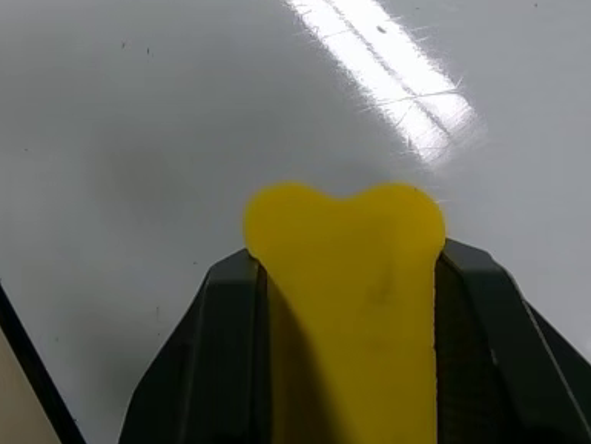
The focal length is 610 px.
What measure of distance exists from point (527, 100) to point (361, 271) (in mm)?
45

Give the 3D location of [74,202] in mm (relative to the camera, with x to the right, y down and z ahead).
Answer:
(-45, -4, 121)

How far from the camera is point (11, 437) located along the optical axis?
11.9 centimetres

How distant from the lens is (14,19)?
127 millimetres

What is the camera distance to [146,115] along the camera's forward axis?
0.120 metres

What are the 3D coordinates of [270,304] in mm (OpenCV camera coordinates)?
(-4, 12, 88)

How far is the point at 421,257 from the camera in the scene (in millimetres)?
88

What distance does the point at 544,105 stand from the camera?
0.344ft

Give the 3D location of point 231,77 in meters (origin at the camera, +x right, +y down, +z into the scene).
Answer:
(-0.013, -0.028, 0.117)

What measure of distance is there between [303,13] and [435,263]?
0.184 ft

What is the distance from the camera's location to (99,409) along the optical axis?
11.6 centimetres

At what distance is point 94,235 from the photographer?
0.392 ft

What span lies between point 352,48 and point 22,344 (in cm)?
8.7

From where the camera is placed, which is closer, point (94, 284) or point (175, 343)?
point (175, 343)

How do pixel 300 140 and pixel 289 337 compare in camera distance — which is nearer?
pixel 289 337

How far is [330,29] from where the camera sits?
114 millimetres

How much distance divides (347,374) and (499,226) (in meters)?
0.039

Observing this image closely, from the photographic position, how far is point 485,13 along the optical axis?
0.108 m

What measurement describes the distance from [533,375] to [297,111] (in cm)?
6.6

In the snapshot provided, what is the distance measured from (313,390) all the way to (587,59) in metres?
0.073
